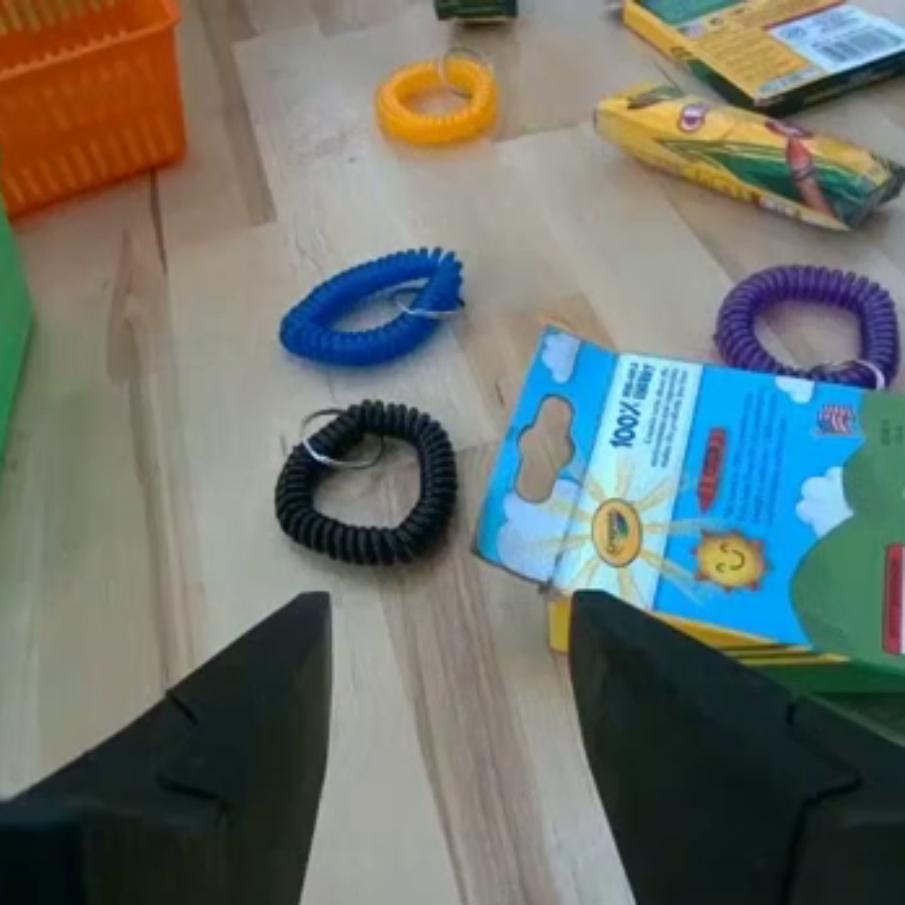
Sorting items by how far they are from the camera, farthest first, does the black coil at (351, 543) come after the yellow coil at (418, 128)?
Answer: Yes.
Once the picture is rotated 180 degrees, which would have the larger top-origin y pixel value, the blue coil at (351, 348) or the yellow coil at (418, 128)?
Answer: The yellow coil.
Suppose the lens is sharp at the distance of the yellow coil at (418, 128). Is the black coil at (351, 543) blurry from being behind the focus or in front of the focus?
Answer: In front of the focus.
